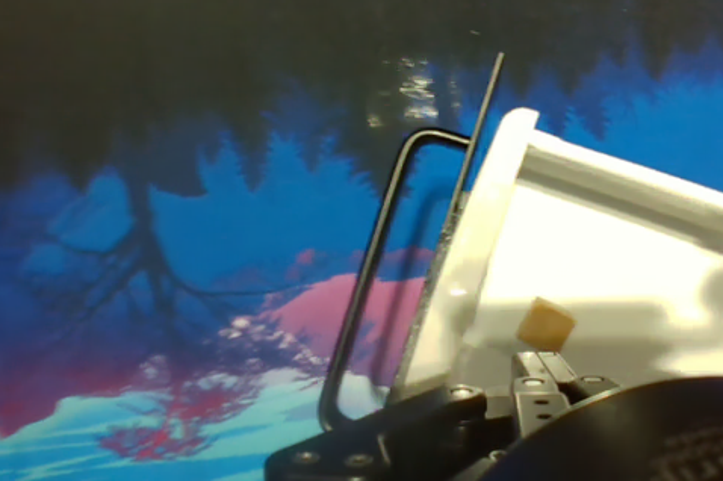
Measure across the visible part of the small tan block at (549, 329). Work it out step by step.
True size ~ 2.1 cm
Edge pixels: (526, 316), (567, 339)
Size in pixels = sqrt((567 - 526)**2 + (339 - 316)**2) = 47 px
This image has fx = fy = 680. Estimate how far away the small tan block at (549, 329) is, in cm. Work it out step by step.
Depth = focal length * true size / size in pixels = 680 * 2.1 / 47 = 30.4 cm
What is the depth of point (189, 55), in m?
0.425
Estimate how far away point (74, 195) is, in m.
0.432
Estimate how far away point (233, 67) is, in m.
0.426
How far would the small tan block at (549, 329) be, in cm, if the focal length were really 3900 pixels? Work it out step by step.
Depth = focal length * true size / size in pixels = 3900 * 2.1 / 47 = 174.3 cm
